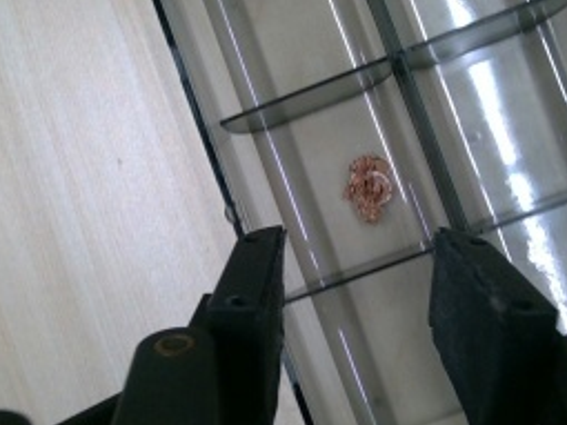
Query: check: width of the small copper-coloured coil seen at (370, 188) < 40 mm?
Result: Yes
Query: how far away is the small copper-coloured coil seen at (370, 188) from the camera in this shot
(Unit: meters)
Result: It's about 0.171 m away.
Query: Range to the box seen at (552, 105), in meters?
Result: That's 0.167 m.
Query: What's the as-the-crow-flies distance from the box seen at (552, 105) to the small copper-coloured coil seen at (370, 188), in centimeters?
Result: roughly 6.9 cm
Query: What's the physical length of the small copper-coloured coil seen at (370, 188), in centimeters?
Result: 2.4 cm, roughly.
